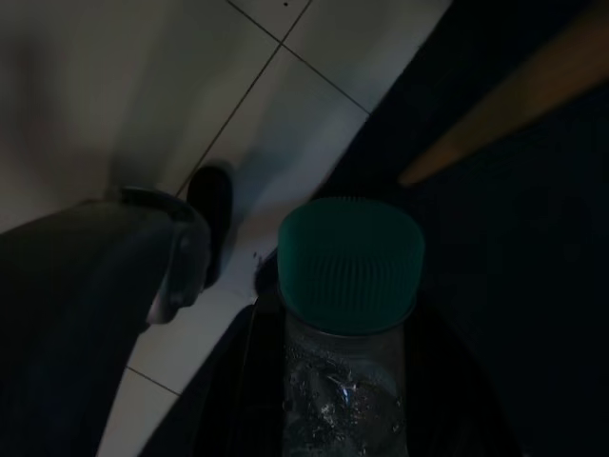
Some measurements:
Would you say pixel (371,120) is behind pixel (337,268), depth-wise, from the camera's view?
A: No
B: Yes

B

please estimate depth for pixel (229,242)
A: 0.378 m
B: 0.943 m
C: 1.490 m
D: 0.597 m

D

From this vantage point, how far off is pixel (329,420)?
A: 0.082 m
B: 0.129 m

A

Give the 3D distance separating pixel (247,99) and pixel (337,268).
A: 0.540 m
B: 1.168 m

A

